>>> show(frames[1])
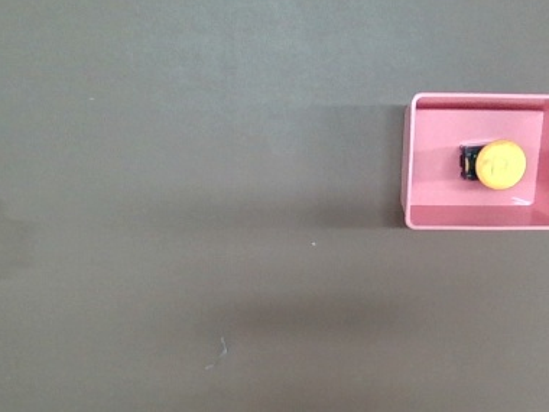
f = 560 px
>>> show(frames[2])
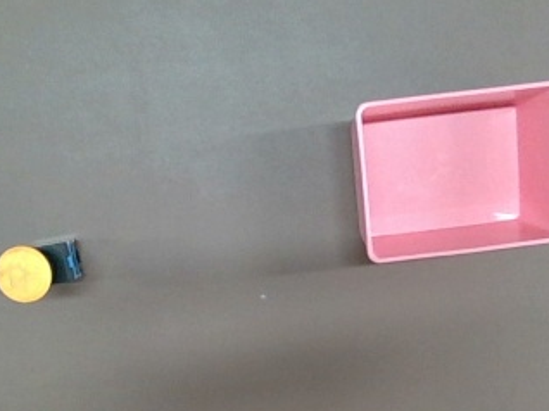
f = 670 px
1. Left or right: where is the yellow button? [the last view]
left
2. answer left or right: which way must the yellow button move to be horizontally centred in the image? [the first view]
left
